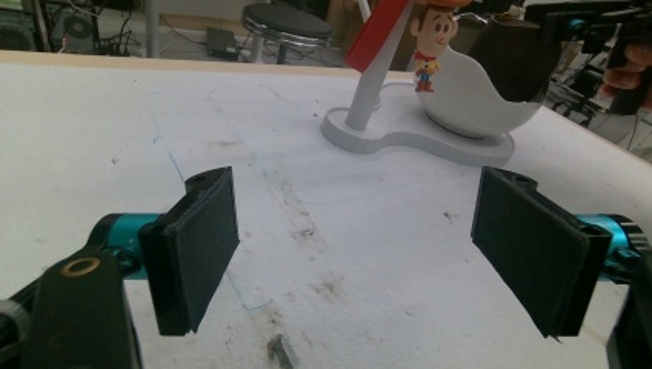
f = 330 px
Input: Which is nearer to us in this shot, the spot at (231, 292) or the spot at (326, 28)?
Output: Checking the spot at (231, 292) against the spot at (326, 28), the one with less depth is the spot at (231, 292).
Input: Which is nearer to us in this shot, the scuffed white mat at (292, 231) or the spot at (452, 137)?
Output: Checking the scuffed white mat at (292, 231) against the spot at (452, 137), the one with less depth is the scuffed white mat at (292, 231).
Input: Which is nearer to us in this shot, the spot at (194, 89) or the spot at (614, 320)?
Output: Checking the spot at (194, 89) against the spot at (614, 320), the one with less depth is the spot at (614, 320).
Input: Which is nearer to us in this shot, the spot at (463, 335) or the spot at (14, 266)?
Output: Checking the spot at (463, 335) against the spot at (14, 266), the one with less depth is the spot at (14, 266).
Input: Please estimate how far the spot at (463, 335) lies from the scuffed white mat at (292, 231).
Output: Taking depth into account, the spot at (463, 335) and the scuffed white mat at (292, 231) are 10.9 centimetres apart.
